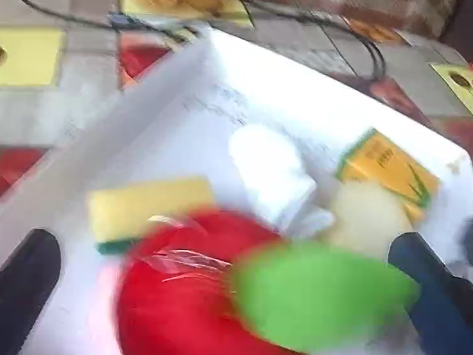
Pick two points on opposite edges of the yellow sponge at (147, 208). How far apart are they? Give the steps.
Physical size ≈ 5.8 cm
Edge pixels: (89, 220), (213, 195)
Apparent size = √((213 − 89)² + (220 − 195)²) = 126 px
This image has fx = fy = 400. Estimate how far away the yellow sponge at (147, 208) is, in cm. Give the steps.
Depth = focal length × physical size / apparent size = 400 × 5.8 / 126 = 18.4 cm
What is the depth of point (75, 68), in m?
0.313
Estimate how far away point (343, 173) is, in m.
0.264
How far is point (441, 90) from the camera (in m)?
0.454
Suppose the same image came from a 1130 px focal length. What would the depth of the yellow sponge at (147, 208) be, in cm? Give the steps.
Depth = focal length × physical size / apparent size = 1130 × 5.8 / 126 = 52.0 cm
